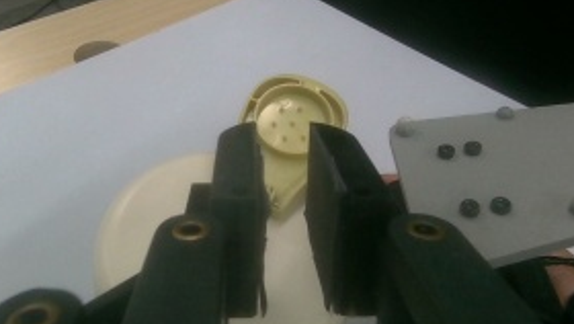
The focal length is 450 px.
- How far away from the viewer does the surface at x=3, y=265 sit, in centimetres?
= 22.3
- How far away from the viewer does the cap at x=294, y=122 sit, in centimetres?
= 15.0
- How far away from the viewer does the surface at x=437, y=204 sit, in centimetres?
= 11.6
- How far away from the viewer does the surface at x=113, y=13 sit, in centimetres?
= 44.6
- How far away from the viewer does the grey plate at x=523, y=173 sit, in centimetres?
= 12.1
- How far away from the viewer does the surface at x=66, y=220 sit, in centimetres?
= 25.1
